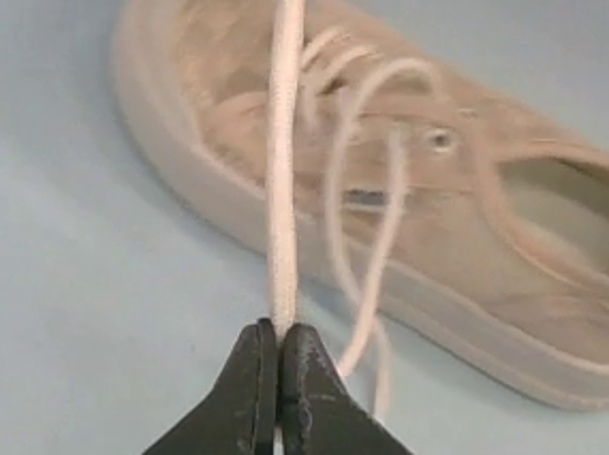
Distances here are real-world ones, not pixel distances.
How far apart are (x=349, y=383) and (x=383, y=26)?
0.438ft

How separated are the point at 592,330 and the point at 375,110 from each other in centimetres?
9.9

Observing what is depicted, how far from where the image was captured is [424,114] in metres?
0.270

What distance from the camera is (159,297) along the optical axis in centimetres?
32.5

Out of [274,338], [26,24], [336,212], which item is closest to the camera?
[274,338]

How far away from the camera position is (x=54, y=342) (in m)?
0.319

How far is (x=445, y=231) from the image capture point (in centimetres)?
26.7

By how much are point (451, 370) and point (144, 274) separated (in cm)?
12.5

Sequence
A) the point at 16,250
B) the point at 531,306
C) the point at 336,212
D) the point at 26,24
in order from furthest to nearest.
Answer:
the point at 26,24 > the point at 16,250 > the point at 336,212 > the point at 531,306

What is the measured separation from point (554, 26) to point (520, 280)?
15.4 cm

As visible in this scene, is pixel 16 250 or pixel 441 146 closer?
pixel 441 146

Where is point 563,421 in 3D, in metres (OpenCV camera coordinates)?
(0.096, 0.073, 0.311)

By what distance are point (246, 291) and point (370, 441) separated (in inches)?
9.25

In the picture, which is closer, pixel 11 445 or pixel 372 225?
pixel 372 225

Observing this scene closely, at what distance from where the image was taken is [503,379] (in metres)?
0.308

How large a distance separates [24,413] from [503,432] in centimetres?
17.9

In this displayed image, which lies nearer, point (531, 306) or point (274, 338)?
point (274, 338)

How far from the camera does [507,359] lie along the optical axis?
0.970 feet

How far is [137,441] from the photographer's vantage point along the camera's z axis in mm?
307

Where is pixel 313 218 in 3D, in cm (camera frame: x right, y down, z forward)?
(0.3, -0.3, 29.0)

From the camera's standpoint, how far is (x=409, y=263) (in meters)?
0.280

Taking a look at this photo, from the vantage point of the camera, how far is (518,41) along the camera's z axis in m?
0.363

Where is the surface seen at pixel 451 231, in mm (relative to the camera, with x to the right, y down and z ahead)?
(47, 2, 266)
